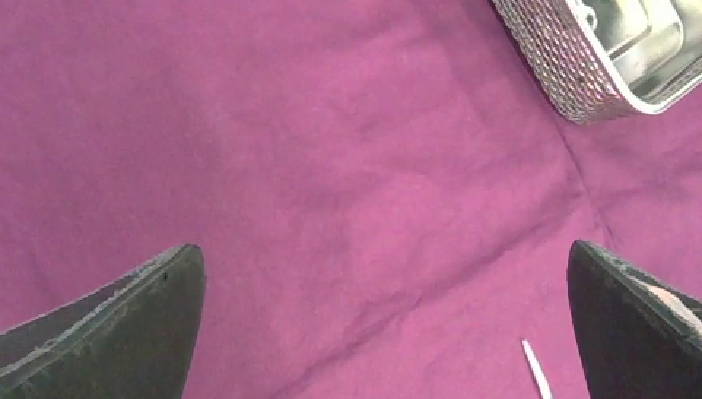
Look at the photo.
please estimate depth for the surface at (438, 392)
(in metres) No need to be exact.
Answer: 0.37 m
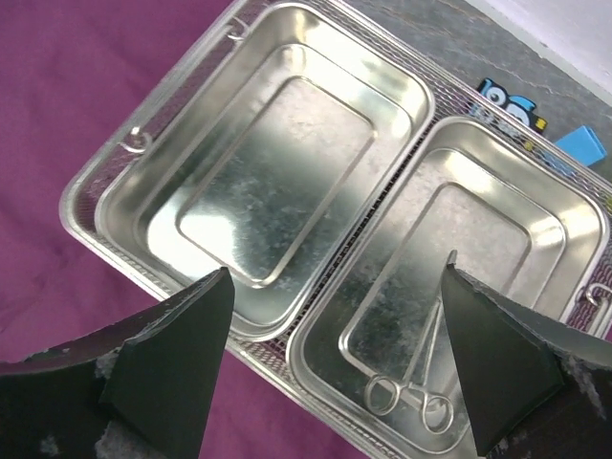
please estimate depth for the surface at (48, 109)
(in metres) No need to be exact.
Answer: 0.37 m
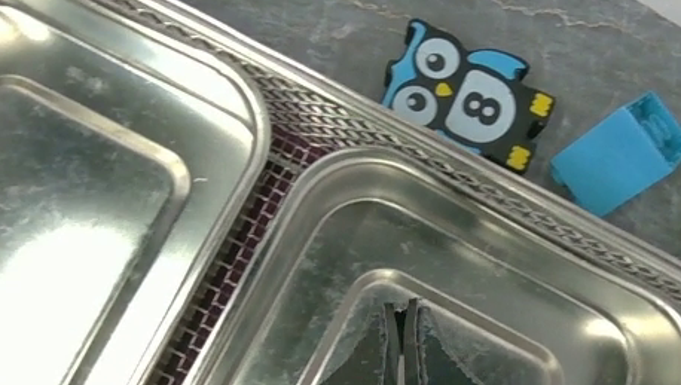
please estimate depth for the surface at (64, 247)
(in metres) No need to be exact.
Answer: 0.26 m
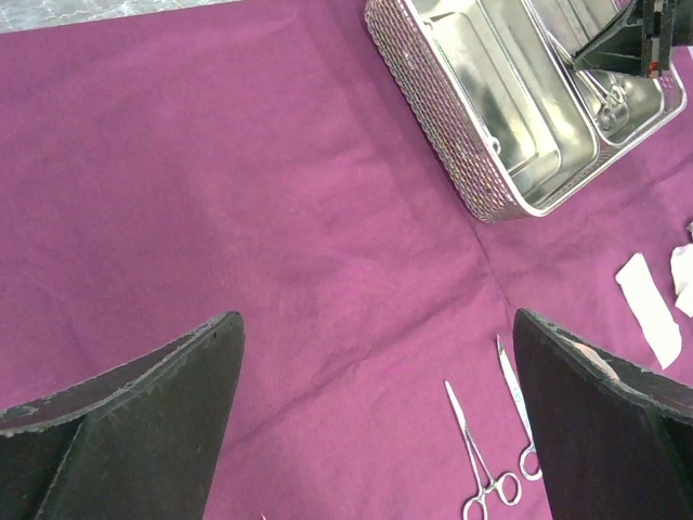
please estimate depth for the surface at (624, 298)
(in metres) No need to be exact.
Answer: 0.51 m
